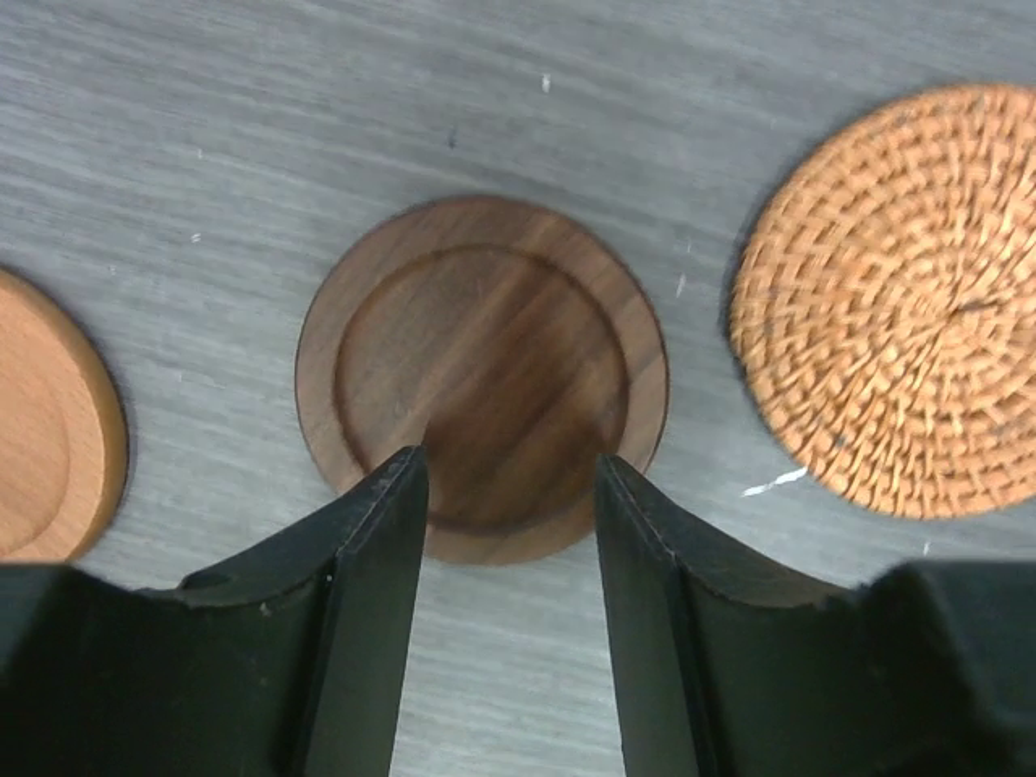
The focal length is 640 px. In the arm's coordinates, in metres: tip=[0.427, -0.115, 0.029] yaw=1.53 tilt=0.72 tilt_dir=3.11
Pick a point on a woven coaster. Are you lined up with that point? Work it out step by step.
Woven coaster: at (891, 300)
Spot straight below the gripper: (509, 455)
Offset right in the picture ≈ 0.087 m
Offset up in the picture ≈ 0.040 m
Picture right, in the arm's axes = (cos(yaw), sin(yaw)) = (cos(1.53), sin(1.53)) = (0.041, 0.999)
Picture up, in the arm's axes = (-sin(yaw), cos(yaw)) = (-0.999, 0.041)
Move = offset right × picture right + offset up × picture up = 0.087 × (0.041, 0.999) + 0.040 × (-0.999, 0.041) = (-0.036, 0.089) m
Target = tip + move = (0.427, -0.115) + (-0.036, 0.089) = (0.391, -0.026) m
Length of the move = √((-0.036)² + 0.089²) = 0.096 m
Lined up (within 0.02 m)? 0.096 ≥ 0.02, so no
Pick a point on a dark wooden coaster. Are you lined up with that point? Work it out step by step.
Dark wooden coaster: at (483, 365)
Spot straight below the gripper: (509, 455)
Offset right in the picture ≈ -0.006 m
Offset up in the picture ≈ 0.023 m
Picture right, in the arm's axes = (cos(yaw), sin(yaw)) = (cos(1.53), sin(1.53)) = (0.041, 0.999)
Picture up, in the arm's axes = (-sin(yaw), cos(yaw)) = (-0.999, 0.041)
Move = offset right × picture right + offset up × picture up = -0.006 × (0.041, 0.999) + 0.023 × (-0.999, 0.041) = (-0.023, -0.005) m
Target = tip + move = (0.427, -0.115) + (-0.023, -0.005) = (0.404, -0.120) m
Length of the move = √((-0.023)² + (-0.005)²) = 0.024 m
Lined up (within 0.02 m)? 0.024 ≥ 0.02, so no
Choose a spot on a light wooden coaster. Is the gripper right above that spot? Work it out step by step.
Light wooden coaster: at (49, 437)
Spot straight below the gripper: (509, 455)
Offset right in the picture ≈ -0.116 m
Offset up in the picture ≈ 0.003 m
Picture right, in the arm's axes = (cos(yaw), sin(yaw)) = (cos(1.53), sin(1.53)) = (0.041, 0.999)
Picture up, in the arm's axes = (-sin(yaw), cos(yaw)) = (-0.999, 0.041)
Move = offset right × picture right + offset up × picture up = -0.116 × (0.041, 0.999) + 0.003 × (-0.999, 0.041) = (-0.008, -0.116) m
Target = tip + move = (0.427, -0.115) + (-0.008, -0.116) = (0.419, -0.231) m
Length of the move = √((-0.008)² + (-0.116)²) = 0.116 m
Lined up (within 0.02 m)? 0.116 ≥ 0.02, so no
